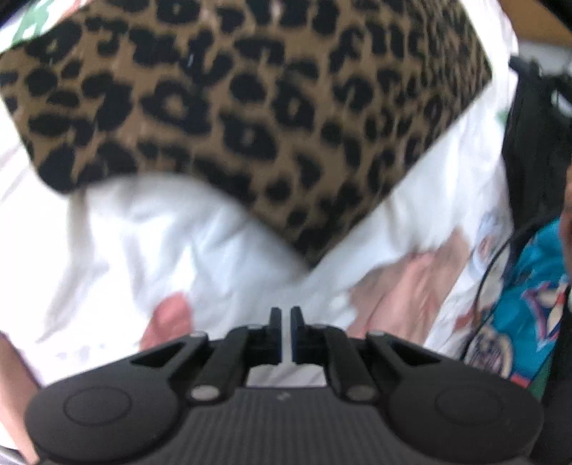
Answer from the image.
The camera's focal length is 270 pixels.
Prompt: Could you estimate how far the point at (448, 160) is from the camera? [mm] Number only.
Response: 171

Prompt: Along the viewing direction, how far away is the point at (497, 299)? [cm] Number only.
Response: 37.7

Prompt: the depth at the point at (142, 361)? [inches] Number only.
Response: 2.9

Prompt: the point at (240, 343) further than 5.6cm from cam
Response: Yes

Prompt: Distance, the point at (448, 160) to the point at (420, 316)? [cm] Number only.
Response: 14.5

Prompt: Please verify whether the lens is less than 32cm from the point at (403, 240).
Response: Yes

